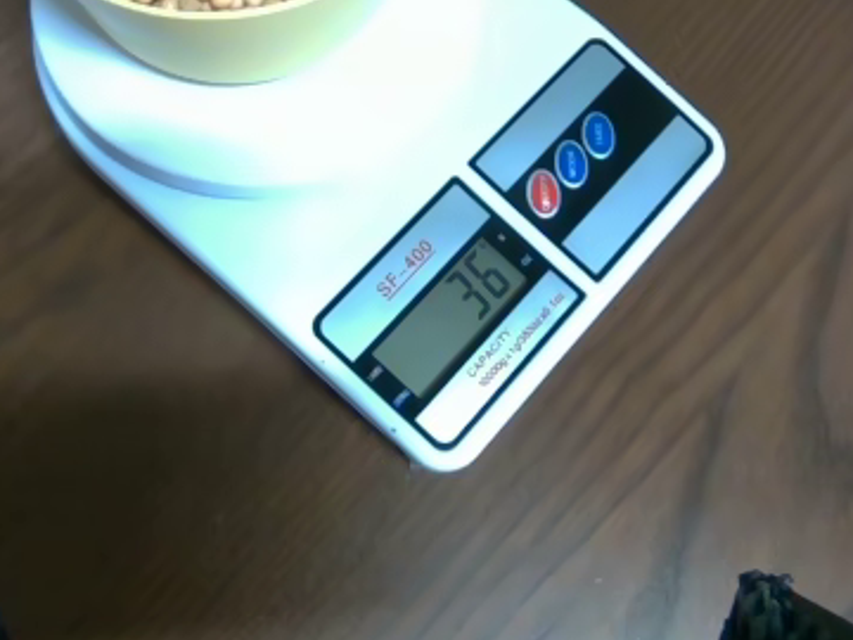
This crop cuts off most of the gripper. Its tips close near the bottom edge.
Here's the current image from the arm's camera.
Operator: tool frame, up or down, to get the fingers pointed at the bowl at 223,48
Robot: up
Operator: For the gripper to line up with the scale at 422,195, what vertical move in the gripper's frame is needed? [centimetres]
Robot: up by 1.3 centimeters
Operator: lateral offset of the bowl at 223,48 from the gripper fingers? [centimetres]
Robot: left by 3.9 centimeters
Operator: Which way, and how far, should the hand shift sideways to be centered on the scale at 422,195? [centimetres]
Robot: right by 1.7 centimeters
